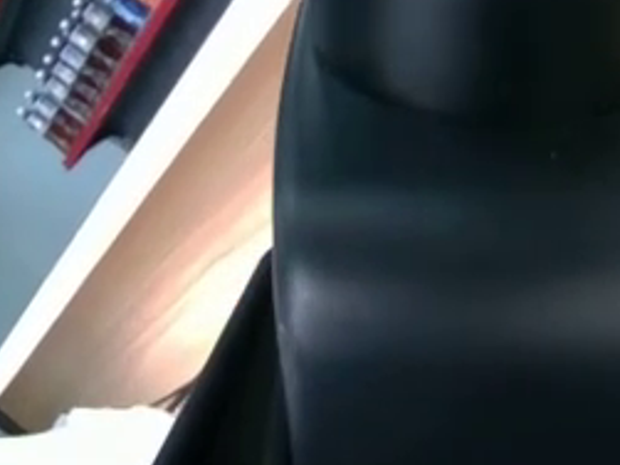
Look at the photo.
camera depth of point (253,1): 0.317 m
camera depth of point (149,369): 0.687 m
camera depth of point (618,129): 0.061 m
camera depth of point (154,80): 2.288 m
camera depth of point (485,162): 0.059 m
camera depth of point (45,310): 0.524 m
